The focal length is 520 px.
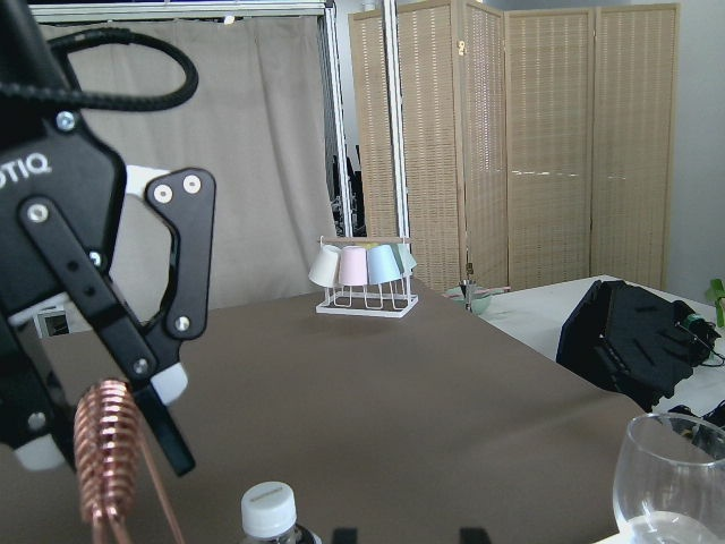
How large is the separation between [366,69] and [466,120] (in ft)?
1.356

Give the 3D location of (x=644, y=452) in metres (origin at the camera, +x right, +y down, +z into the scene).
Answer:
(0.182, 0.119, 0.340)

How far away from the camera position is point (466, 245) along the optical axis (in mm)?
1979

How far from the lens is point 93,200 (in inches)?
7.40

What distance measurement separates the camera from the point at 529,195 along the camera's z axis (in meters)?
2.277

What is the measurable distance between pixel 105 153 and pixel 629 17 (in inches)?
100.25

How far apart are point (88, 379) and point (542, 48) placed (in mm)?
2039

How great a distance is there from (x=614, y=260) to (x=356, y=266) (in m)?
1.687

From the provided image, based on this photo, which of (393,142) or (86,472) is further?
(393,142)

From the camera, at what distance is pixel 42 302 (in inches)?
7.23

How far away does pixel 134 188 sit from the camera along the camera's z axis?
0.646 ft

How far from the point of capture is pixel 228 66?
6.061 ft

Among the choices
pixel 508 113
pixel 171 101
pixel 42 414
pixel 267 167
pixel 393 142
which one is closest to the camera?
pixel 42 414

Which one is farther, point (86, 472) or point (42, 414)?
point (42, 414)

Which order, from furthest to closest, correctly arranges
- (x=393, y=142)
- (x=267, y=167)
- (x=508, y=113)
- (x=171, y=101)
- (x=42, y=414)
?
(x=508, y=113) → (x=267, y=167) → (x=393, y=142) → (x=171, y=101) → (x=42, y=414)

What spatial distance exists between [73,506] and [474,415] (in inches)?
21.31

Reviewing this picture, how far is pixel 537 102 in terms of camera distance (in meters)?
2.199

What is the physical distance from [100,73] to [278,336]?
1207mm

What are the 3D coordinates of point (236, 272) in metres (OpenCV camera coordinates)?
(-0.483, 0.008, 1.980)

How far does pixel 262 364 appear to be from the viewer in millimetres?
1016

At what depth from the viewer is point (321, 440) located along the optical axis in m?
0.741

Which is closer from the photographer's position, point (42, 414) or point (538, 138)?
point (42, 414)

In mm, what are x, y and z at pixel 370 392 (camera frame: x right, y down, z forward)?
(12, 202, 863)
